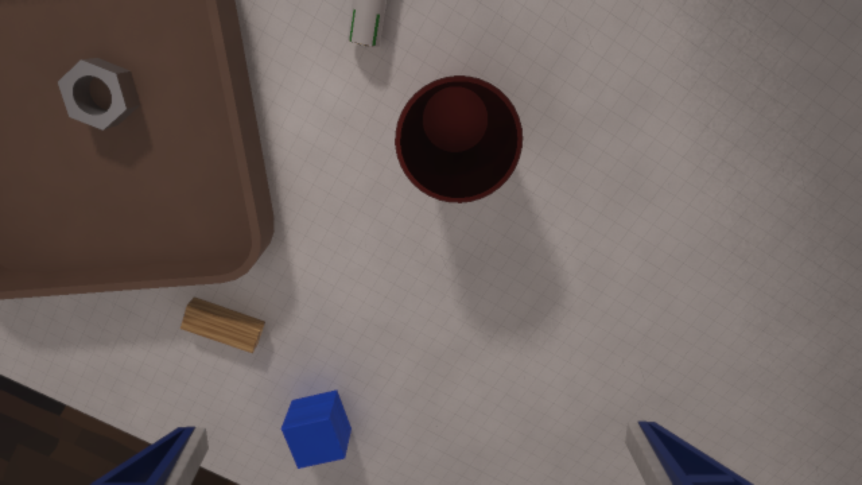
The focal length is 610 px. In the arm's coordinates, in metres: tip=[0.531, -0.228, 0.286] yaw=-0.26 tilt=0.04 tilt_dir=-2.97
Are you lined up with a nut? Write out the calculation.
Nut: pixel (84, 100)
Going straight down, the gripper lands at: (432, 140)
Gap right in the image ~ -0.229 m
Gap up in the image ~ 0.027 m
Image right, in the arm's axes = (cos(yaw), sin(yaw)) = (cos(-0.26), sin(-0.26)) = (0.966, -0.257)
Image up, in the arm's axes = (-sin(yaw), cos(yaw)) = (0.257, 0.966)
Move = gap right * image right + gap up * image up = -0.229 * (0.966, -0.257) + 0.027 * (0.257, 0.966) = (-0.214, 0.085) m
Target = tip + move = (0.531, -0.228) + (-0.214, 0.085) = (0.317, -0.143) m
Distance to move = sqrt((-0.214)**2 + 0.085**2) = 0.230 m
Lined up (within 0.02 m)? 0.230 >= 0.02, so no
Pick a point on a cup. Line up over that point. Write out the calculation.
Cup: pixel (458, 139)
Going straight down, the gripper lands at: (432, 140)
Gap right in the image ~ 0.017 m
Gap up in the image ~ 0.001 m
Image right, in the arm's axes = (cos(yaw), sin(yaw)) = (cos(-0.26), sin(-0.26)) = (0.966, -0.257)
Image up, in the arm's axes = (-sin(yaw), cos(yaw)) = (0.257, 0.966)
Move = gap right * image right + gap up * image up = 0.017 * (0.966, -0.257) + 0.001 * (0.257, 0.966) = (0.017, -0.003) m
Target = tip + move = (0.531, -0.228) + (0.017, -0.003) = (0.548, -0.231) m
Distance to move = sqrt(0.017**2 + (-0.003)**2) = 0.017 m
Lined up already (within 0.02 m)? 0.017 < 0.02, so yes
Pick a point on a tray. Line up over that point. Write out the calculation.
Tray: pixel (139, 169)
Going straight down, the gripper lands at: (432, 140)
Gap right in the image ~ -0.204 m
Gap up in the image ~ -0.021 m
Image right, in the arm's axes = (cos(yaw), sin(yaw)) = (cos(-0.26), sin(-0.26)) = (0.966, -0.257)
Image up, in the arm's axes = (-sin(yaw), cos(yaw)) = (0.257, 0.966)
Move = gap right * image right + gap up * image up = -0.204 * (0.966, -0.257) + (-0.021) * (0.257, 0.966) = (-0.202, 0.032) m
Target = tip + move = (0.531, -0.228) + (-0.202, 0.032) = (0.329, -0.196) m
Distance to move = sqrt((-0.202)**2 + 0.032**2) = 0.205 m
Lined up already (within 0.02 m)? 0.205 >= 0.02, so no
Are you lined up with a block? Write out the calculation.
Block: pixel (222, 325)
Going straight down, the gripper lands at: (432, 140)
Gap right in the image ~ -0.155 m
Gap up in the image ~ -0.136 m
Image right, in the arm's axes = (cos(yaw), sin(yaw)) = (cos(-0.26), sin(-0.26)) = (0.966, -0.257)
Image up, in the arm's axes = (-sin(yaw), cos(yaw)) = (0.257, 0.966)
Move = gap right * image right + gap up * image up = -0.155 * (0.966, -0.257) + (-0.136) * (0.257, 0.966) = (-0.185, -0.092) m
Target = tip + move = (0.531, -0.228) + (-0.185, -0.092) = (0.346, -0.320) m
Distance to move = sqrt((-0.185)**2 + (-0.092)**2) = 0.207 m
Lined up (within 0.02 m)? 0.207 >= 0.02, so no
